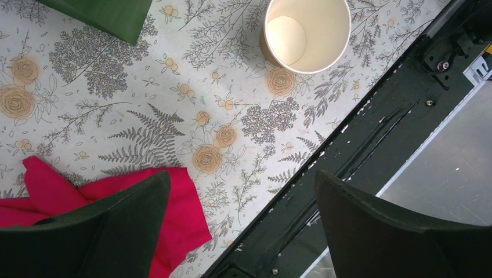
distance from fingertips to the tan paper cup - 24 cm.
